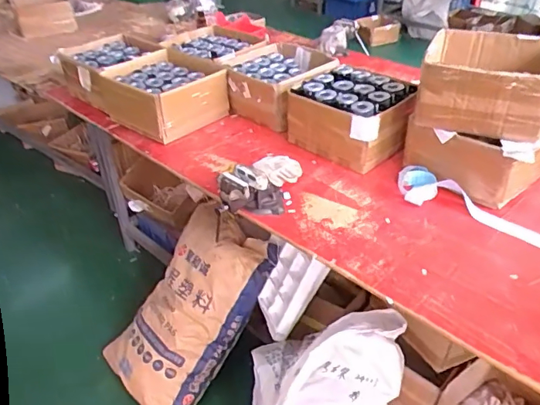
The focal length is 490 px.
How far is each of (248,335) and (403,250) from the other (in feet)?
2.230

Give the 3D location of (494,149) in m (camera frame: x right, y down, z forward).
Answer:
(0.558, -0.131, 1.205)

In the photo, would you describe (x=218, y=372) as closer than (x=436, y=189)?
No

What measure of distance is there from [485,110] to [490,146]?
0.290ft

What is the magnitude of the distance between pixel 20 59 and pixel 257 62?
51.05 inches

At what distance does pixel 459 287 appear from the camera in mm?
1042

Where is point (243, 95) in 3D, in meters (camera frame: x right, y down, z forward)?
(-0.091, -0.370, 1.679)

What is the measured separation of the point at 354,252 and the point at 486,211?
0.397 metres

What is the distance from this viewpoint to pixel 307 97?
57.86 inches

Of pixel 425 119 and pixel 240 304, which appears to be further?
pixel 240 304

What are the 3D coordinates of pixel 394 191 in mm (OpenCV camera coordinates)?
(343, -31, 1338)

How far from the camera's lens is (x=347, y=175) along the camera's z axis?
1.427 meters

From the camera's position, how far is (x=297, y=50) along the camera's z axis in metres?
1.799

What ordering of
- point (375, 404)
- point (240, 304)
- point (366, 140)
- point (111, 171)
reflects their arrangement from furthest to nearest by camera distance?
point (111, 171) → point (240, 304) → point (366, 140) → point (375, 404)

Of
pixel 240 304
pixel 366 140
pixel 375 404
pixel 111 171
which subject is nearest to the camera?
pixel 375 404

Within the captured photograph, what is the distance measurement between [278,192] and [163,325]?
0.620 meters

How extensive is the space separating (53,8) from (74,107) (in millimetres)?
1091

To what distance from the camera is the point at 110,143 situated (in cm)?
202.2

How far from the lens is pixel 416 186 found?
52.41 inches

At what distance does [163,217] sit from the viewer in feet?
6.609

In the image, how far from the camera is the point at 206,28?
2.065 m

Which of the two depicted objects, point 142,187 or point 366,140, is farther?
point 142,187

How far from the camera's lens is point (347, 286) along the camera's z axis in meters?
1.612
